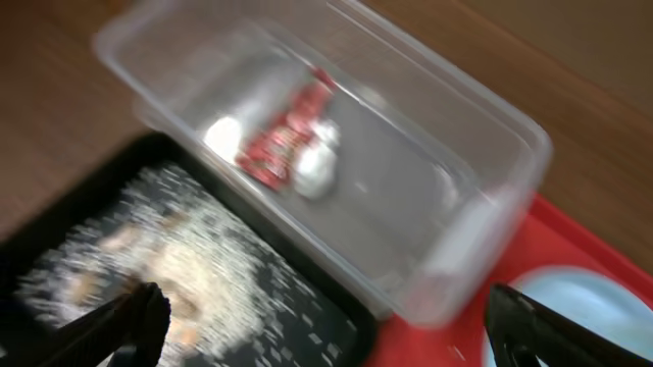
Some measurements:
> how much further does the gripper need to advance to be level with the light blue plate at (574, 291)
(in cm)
The fingertips would draw even with the light blue plate after a forward move of 16.3cm.
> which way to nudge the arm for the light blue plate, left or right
In this image, the light blue plate sits on the gripper's right.
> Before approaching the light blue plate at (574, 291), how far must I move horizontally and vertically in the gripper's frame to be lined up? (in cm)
To center the light blue plate at (574, 291) on the tool axis, the gripper moves 23.3cm right and 15.4cm down.
